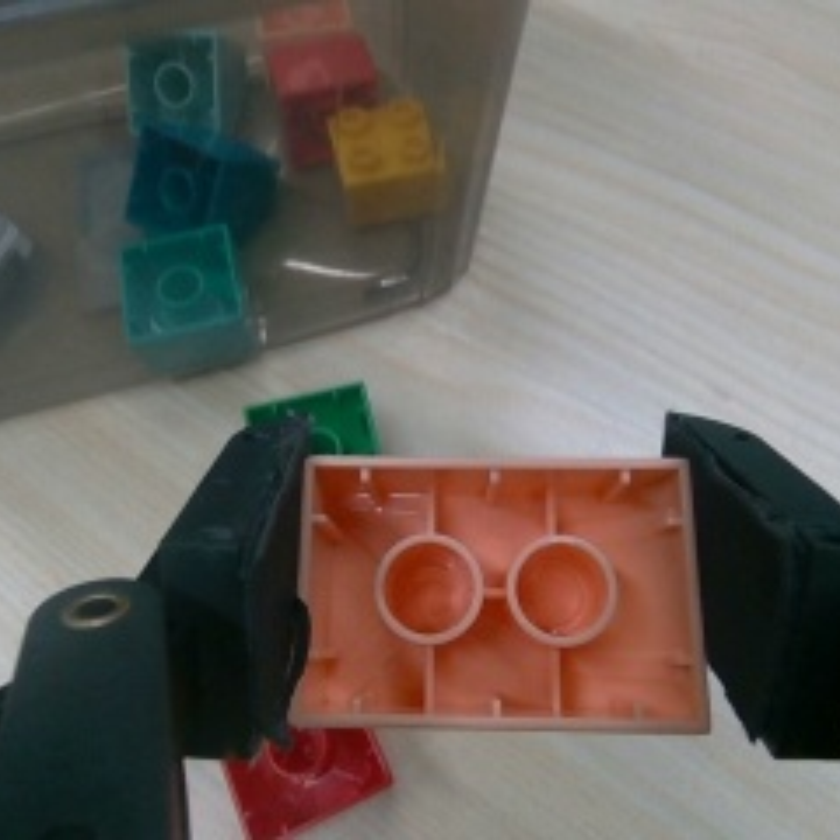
### Is it untrue that the red brick at (x=306, y=775) is not left of the orange brick at (x=495, y=596)?
(A) no (B) yes
B

### With x increasing rightward in the image, would sorting the list [the orange brick at (x=495, y=596), the red brick at (x=306, y=775)] by descending x leave it unchanged?
(A) yes (B) no
A

### Scanning the photo from top to bottom, which of the orange brick at (x=495, y=596) or the red brick at (x=306, y=775) would you reach last?
(A) the orange brick (B) the red brick
B

